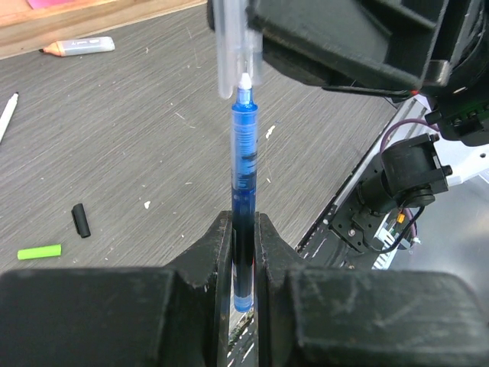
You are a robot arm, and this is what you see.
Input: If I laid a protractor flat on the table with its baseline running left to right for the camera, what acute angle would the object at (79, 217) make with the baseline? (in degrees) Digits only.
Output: 65
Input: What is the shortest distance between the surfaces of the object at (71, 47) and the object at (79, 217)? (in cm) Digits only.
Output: 23.6
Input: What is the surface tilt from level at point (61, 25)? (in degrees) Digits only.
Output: 86
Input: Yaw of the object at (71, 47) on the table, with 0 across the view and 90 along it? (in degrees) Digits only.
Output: 27
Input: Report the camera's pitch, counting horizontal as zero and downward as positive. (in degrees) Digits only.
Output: 61
